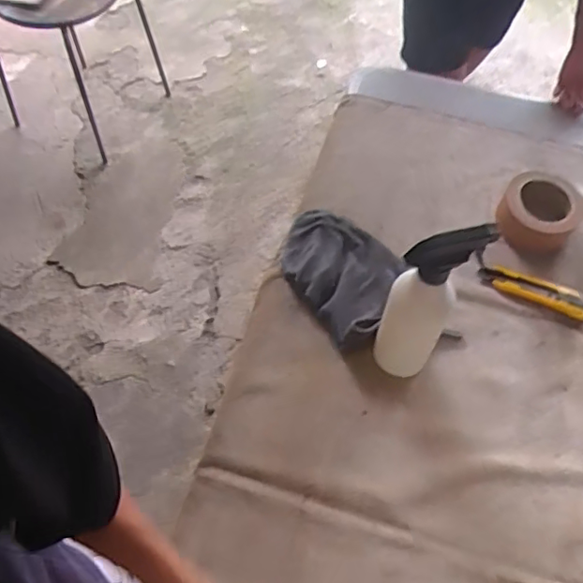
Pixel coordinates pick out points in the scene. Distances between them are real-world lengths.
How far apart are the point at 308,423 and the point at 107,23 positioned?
7.867 ft

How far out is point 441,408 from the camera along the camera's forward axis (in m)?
0.699

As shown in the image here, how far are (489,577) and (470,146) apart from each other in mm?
655

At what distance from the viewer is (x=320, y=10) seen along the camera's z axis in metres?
2.513

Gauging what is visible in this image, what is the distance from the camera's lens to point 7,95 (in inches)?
83.93

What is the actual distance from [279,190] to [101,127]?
805mm

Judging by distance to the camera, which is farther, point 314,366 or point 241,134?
point 241,134

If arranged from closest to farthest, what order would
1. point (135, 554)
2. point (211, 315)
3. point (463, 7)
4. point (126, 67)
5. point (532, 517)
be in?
1. point (135, 554)
2. point (532, 517)
3. point (463, 7)
4. point (211, 315)
5. point (126, 67)

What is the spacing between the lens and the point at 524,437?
67.9 cm

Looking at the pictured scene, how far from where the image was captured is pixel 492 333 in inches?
30.06

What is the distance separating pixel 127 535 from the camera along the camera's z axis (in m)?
0.407

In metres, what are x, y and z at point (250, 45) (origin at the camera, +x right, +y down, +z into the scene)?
(-0.169, -1.007, 2.372)

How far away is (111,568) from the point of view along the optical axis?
630mm

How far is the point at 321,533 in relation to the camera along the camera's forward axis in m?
0.614

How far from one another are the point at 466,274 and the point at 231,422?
38.3 cm

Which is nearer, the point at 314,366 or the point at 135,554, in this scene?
the point at 135,554

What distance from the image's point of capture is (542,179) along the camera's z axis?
830 millimetres

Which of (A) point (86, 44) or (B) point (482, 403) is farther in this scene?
(A) point (86, 44)

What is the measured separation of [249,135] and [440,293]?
1.570m

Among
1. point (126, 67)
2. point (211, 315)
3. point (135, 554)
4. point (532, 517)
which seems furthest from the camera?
point (126, 67)

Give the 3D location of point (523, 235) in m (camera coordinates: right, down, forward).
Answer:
(0.339, -0.081, 0.854)

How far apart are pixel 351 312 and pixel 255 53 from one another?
1.900m

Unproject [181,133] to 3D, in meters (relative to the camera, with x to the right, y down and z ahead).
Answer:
(-0.403, -0.576, 2.089)
